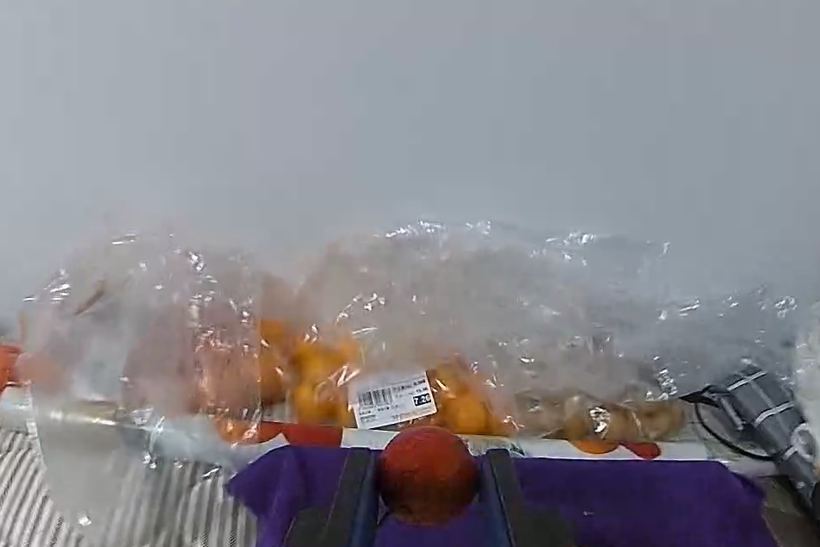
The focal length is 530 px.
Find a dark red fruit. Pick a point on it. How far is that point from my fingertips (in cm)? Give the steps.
Where the fingertips would meet: at (429, 467), depth ≈ 13.1 cm
Dark red fruit: at (428, 475), depth ≈ 11.5 cm
Ahead = object depth - fingertip depth = 11.5 - 13.1 = -1.6 cm
Right of the fingertips ≈ 0.0 cm
Down from the fingertips ≈ -0.2 cm
Straight-line distance = √(ahead² + right² + down²) = √((-1.6)² + 0.0² + (-0.2)²) = 1.6 cm
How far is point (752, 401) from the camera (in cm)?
41.6
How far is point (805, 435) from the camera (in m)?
0.368
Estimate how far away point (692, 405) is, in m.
0.459
